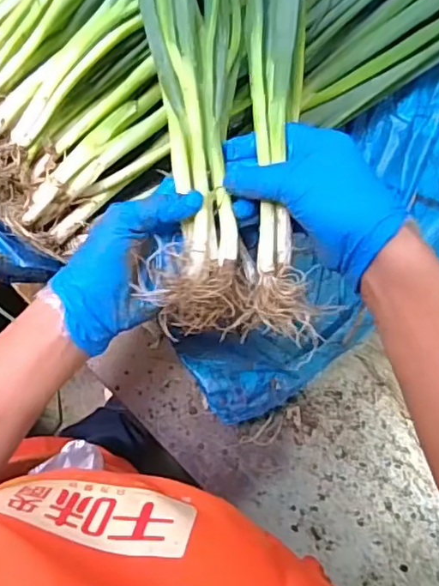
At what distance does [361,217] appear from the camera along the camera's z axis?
352mm

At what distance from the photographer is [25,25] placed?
0.456 metres

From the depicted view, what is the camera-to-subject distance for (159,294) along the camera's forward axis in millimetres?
387

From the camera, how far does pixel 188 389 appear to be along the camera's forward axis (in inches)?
20.84

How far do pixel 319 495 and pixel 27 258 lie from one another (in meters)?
0.340

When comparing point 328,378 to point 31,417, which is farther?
point 328,378

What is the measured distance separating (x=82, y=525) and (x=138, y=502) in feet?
0.103

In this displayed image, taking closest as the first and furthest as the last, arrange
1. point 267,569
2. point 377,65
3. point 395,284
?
1. point 267,569
2. point 395,284
3. point 377,65

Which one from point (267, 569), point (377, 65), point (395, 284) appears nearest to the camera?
point (267, 569)

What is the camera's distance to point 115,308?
386mm

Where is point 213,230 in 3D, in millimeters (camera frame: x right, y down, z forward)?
(-7, -45, 403)

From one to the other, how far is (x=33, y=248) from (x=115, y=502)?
23.2 centimetres

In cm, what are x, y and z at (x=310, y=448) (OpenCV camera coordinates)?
(7.8, 13.8, 55.2)

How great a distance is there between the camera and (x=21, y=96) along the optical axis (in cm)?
46.5

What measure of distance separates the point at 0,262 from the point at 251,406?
249 millimetres

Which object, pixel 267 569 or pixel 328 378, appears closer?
pixel 267 569

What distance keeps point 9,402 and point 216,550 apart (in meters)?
0.154

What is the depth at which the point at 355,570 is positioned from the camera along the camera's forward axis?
0.564 meters

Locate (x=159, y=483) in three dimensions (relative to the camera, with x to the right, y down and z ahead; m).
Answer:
(-0.034, 0.099, 0.310)

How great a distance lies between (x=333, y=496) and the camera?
1.829ft

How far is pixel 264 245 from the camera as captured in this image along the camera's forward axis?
1.287 feet

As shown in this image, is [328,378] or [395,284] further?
[328,378]

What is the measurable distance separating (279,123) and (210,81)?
0.206 feet
